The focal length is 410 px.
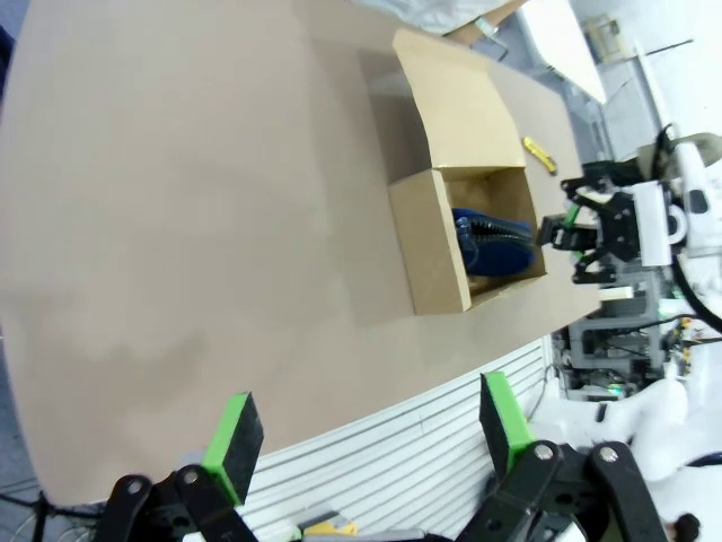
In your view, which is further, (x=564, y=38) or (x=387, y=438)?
(x=564, y=38)

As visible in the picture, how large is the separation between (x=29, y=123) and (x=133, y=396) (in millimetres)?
285

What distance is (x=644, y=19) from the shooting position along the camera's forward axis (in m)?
2.780

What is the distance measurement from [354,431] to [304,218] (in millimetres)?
366

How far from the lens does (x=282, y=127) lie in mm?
454

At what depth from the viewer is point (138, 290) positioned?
34.6cm

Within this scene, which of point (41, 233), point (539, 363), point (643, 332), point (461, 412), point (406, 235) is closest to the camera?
point (41, 233)

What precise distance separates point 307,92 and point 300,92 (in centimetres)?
1.1

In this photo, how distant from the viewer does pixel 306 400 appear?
442 mm

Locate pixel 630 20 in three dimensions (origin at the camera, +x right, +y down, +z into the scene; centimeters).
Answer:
(273.8, -259.8, 290.9)

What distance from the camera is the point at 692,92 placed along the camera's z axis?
2533 mm

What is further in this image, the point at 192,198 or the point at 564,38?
the point at 564,38

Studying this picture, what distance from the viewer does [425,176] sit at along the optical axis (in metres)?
0.492

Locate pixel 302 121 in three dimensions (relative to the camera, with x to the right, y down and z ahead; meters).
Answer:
(-0.070, -0.190, 0.472)

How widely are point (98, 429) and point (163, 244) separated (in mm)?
189

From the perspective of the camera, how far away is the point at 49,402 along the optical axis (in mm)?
281

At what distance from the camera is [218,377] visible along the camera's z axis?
1.265 ft

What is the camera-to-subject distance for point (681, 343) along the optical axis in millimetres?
2202

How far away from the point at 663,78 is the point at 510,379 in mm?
3722

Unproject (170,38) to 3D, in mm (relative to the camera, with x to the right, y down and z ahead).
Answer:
(-214, -268, 373)

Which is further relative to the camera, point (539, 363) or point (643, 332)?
point (643, 332)

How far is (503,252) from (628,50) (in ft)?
13.474

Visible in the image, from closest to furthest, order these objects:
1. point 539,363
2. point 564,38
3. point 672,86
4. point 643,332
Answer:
point 539,363, point 564,38, point 643,332, point 672,86
